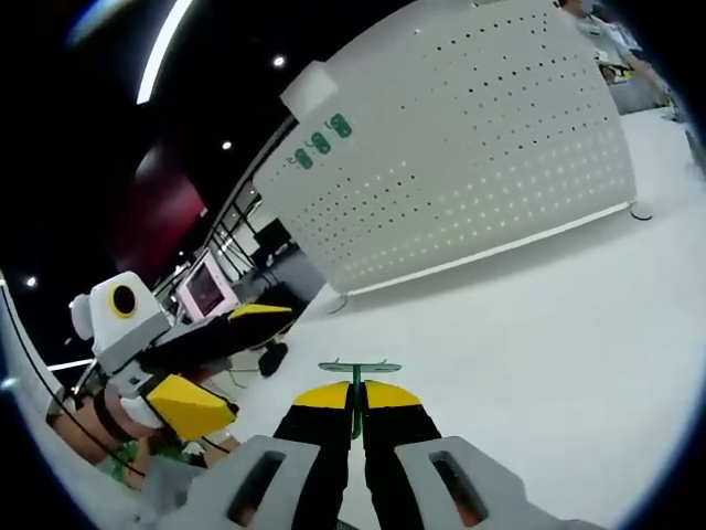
Operator: What is the depth value of the spot at (x=273, y=425)? Use a full sentence.
Robot: The picture puts the spot at (x=273, y=425) at a depth of 0.320 m.
Operator: Depth estimate for the spot at (x=515, y=387), please. Use a full sentence.
Robot: The spot at (x=515, y=387) has a depth from the camera of 0.166 m.
Operator: Give the depth of the spot at (x=284, y=130) relative to the camera. Use a full sentence.
Robot: The camera is separated from the spot at (x=284, y=130) by 3.282 m.
Operator: Tell me how far into the scene the spot at (x=498, y=398) sits, measured from the camera. Use a full sentence.
Robot: The distance from the camera to the spot at (x=498, y=398) is 0.170 m.
Operator: is the spot at (x=496, y=190) nearer to camera compared to the spot at (x=301, y=84)
Yes or no?
Robot: yes
Operator: I want to know how far the spot at (x=246, y=192) is from the spot at (x=301, y=84). Use a full sentence.
Robot: The spot at (x=246, y=192) and the spot at (x=301, y=84) sit about 3.000 m from each other.
Operator: How far are the spot at (x=496, y=190) and the spot at (x=273, y=425) from each other? Use a full sentence.
Robot: The straight-line distance between the spot at (x=496, y=190) and the spot at (x=273, y=425) is 0.527 m.
